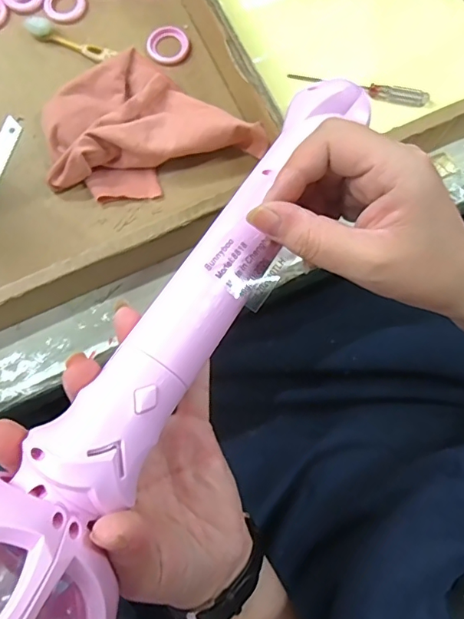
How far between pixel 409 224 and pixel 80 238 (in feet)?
0.91

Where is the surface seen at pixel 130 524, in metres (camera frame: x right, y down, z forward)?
(-0.038, 0.081, 0.185)

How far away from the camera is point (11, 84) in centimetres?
43.4

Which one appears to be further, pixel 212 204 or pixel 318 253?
pixel 212 204

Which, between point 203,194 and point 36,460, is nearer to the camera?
point 36,460

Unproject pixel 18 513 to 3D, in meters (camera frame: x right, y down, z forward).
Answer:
(-0.075, 0.071, 0.171)

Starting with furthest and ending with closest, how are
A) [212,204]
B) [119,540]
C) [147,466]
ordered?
[212,204], [147,466], [119,540]

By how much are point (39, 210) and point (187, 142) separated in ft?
0.45

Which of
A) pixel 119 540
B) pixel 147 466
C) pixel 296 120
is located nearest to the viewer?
pixel 119 540

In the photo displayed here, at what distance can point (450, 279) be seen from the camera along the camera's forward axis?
0.23 m

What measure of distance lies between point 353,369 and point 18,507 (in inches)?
14.45

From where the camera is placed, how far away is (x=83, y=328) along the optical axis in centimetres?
38.7

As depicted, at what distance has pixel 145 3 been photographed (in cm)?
44.4

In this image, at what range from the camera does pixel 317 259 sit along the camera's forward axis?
0.22 m

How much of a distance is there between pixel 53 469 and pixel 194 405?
3.44 inches

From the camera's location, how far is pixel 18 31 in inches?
17.34

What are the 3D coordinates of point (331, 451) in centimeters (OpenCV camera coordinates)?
(8.5, 12.1, 42.1)

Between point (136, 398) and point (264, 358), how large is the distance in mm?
297

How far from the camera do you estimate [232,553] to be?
0.25 m

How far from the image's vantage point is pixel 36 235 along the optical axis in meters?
0.40

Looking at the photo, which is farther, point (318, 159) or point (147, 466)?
point (147, 466)

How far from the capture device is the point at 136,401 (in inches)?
7.99

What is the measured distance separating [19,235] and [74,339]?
0.328 ft
